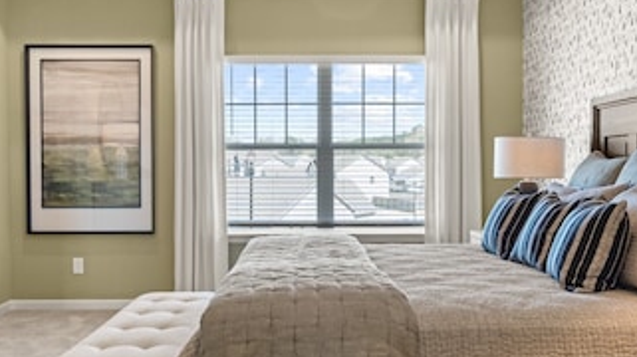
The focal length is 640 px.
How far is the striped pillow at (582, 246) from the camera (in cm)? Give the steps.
Endpoints: (595, 203), (595, 292)
Actual span ≈ 29.5 cm
Apparent span = 292 − 203 = 89 px
Depth = focal length × actual span ÷ apparent span = 640 × 29.5 ÷ 89 = 212.1 cm
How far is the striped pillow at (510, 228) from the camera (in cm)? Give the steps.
Endpoints: (537, 191), (502, 258)
Actual span ≈ 36.0 cm
Apparent span = √((537 − 502)² + (258 − 191)²) = 76 px
Depth = focal length × actual span ÷ apparent span = 640 × 36.0 ÷ 76 = 303.2 cm
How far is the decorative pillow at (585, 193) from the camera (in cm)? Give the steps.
Endpoints: (546, 190), (628, 189)
Actual span ≈ 34.7 cm
Apparent span = √((628 − 546)² + (190 − 189)²) = 82 px
Depth = focal length × actual span ÷ apparent span = 640 × 34.7 ÷ 82 = 270.8 cm
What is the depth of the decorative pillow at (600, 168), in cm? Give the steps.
Endpoints: (567, 185), (626, 157)
Actual span ≈ 33.3 cm
Apparent span = √((626 − 567)² + (185 − 157)²) = 65 px
Depth = focal length × actual span ÷ apparent span = 640 × 33.3 ÷ 65 = 327.9 cm
